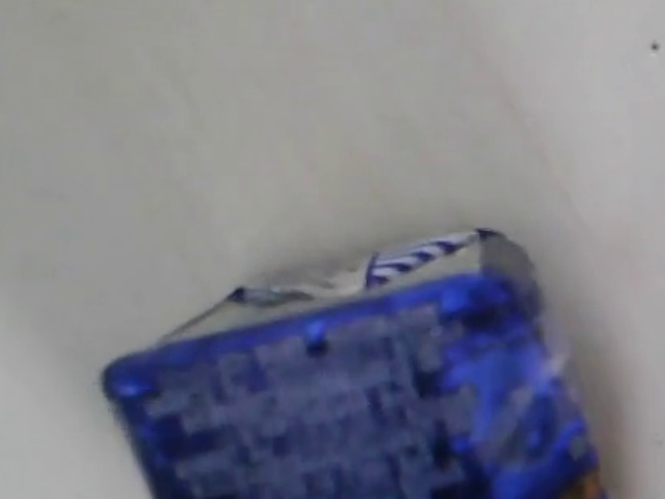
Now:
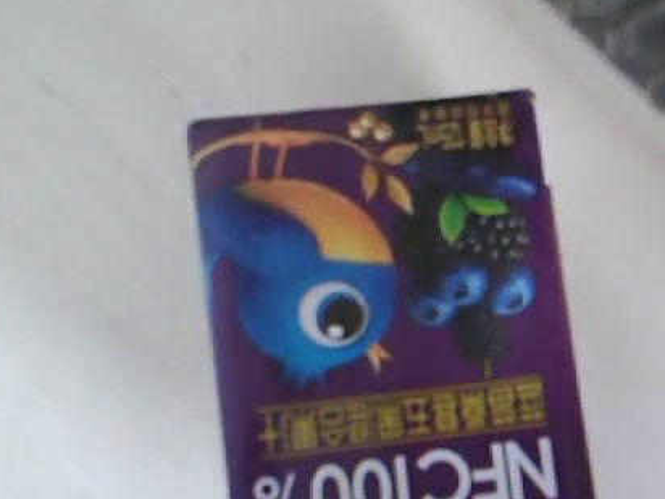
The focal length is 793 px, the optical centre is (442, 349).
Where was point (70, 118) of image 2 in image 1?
out of view
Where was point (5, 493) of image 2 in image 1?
out of view
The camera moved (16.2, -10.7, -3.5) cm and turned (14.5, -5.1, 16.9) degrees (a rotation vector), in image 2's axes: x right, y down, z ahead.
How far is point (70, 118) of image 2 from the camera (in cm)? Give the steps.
Match in image 1: out of view, so can't triangulate
Estimated depth ≈ 14.5 cm
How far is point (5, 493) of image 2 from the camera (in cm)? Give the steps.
Match in image 1: out of view, so can't triangulate
Estimated depth ≈ 14.9 cm
